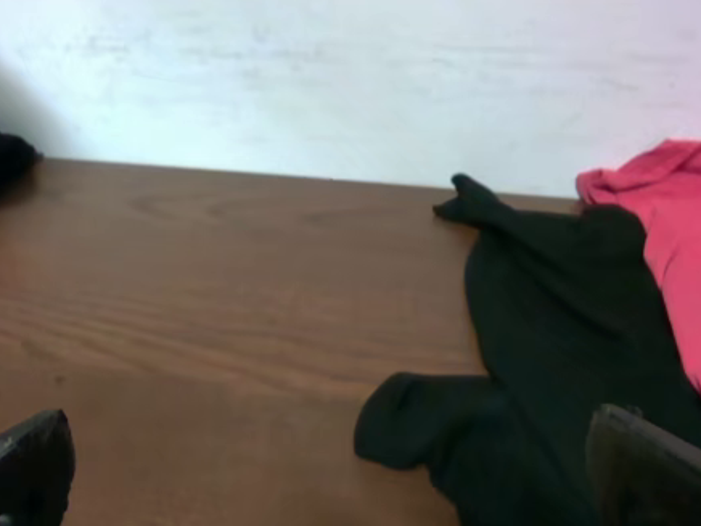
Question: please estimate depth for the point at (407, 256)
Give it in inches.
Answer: approx. 18.9 inches

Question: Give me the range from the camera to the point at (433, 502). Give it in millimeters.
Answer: approx. 272 millimeters

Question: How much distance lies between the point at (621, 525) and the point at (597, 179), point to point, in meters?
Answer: approx. 0.549 meters

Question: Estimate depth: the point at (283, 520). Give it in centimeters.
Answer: approx. 26.0 centimeters

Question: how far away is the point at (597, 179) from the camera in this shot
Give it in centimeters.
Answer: approx. 57.0 centimeters

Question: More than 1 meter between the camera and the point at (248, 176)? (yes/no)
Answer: no

